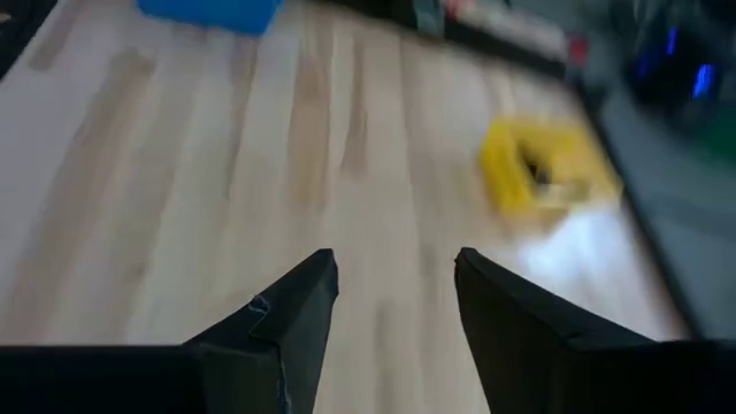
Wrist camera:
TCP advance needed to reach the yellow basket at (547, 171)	36.7 centimeters
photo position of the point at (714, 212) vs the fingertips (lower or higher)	Higher
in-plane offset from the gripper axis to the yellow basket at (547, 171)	Right 21.9 centimeters, down 7.3 centimeters
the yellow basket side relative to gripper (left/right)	Right
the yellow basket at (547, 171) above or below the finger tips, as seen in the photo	Above
